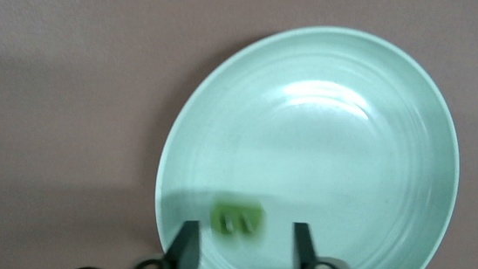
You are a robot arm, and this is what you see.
Relative to my fingertips, how far to the side is the green plate at (394, 170) (inches)? Answer: Roughly 3.9 inches right.
Relative to my fingertips, how far to the side is the green letter at (238, 219) (inches)? Answer: Roughly 0.3 inches left.
How far ahead of the fingertips, along the gripper's axis, is the green plate at (394, 170) (inches)? Answer: I'd say 3.0 inches.
In the gripper frame, how far must I translate up or down so I'm aligned with the green plate at (394, 170) (inches)? Answer: Offset is 0.9 inches up.
If the end effector travels 0.8 inches straight along where it's pointed, does it stop short of the green letter at (238, 219)? True or false? Answer: True
